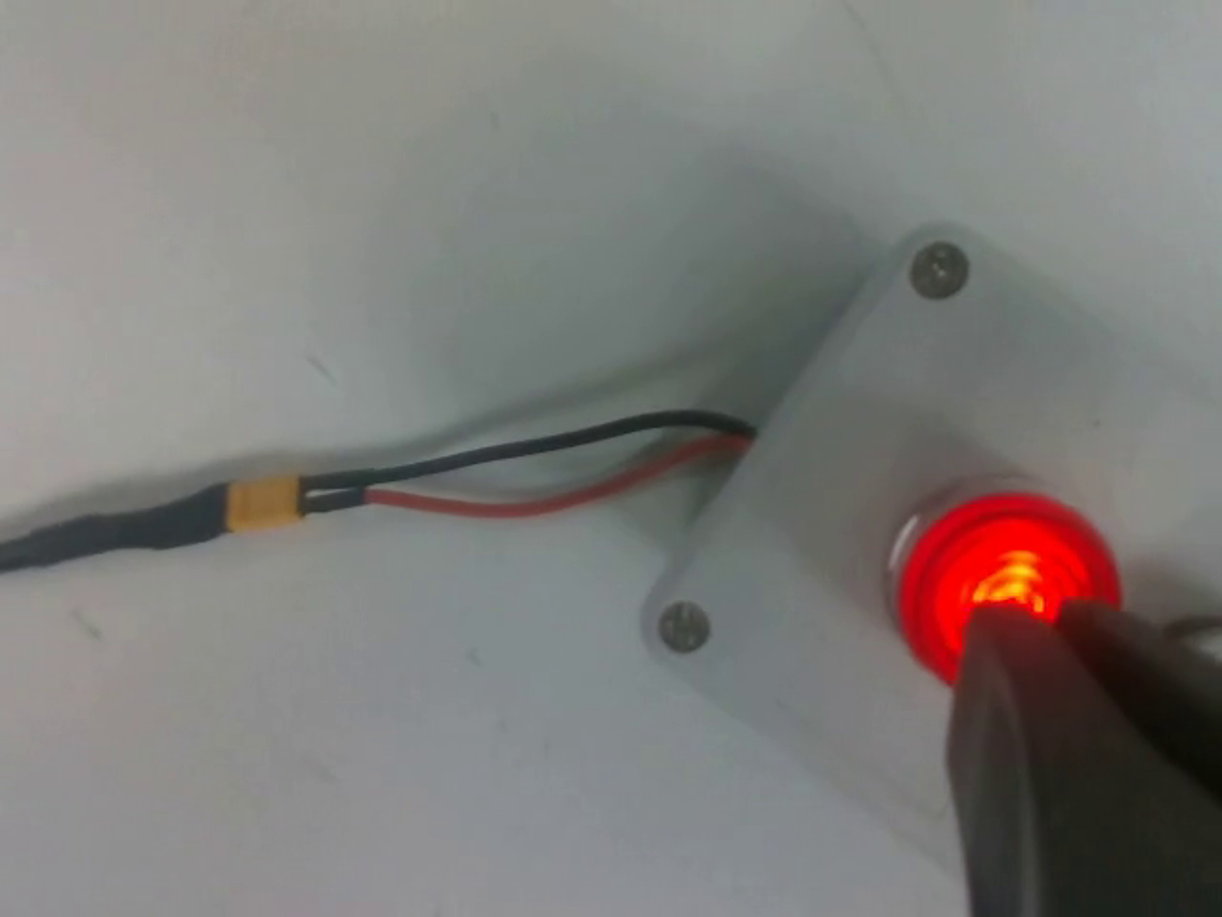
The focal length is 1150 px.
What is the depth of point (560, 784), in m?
0.243
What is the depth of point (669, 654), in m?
0.172
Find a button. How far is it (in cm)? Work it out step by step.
Position in the image: (995, 566)
Edges: (896, 618), (1090, 524)
Size in pixels = √((1090 − 896)² + (618 − 524)²) = 216 px
Real size ≈ 2.6 cm
Distance = focal length × real size ÷ size in pixels = 1150 × 2.6 ÷ 216 = 13.8 cm
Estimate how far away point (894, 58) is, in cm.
22.1
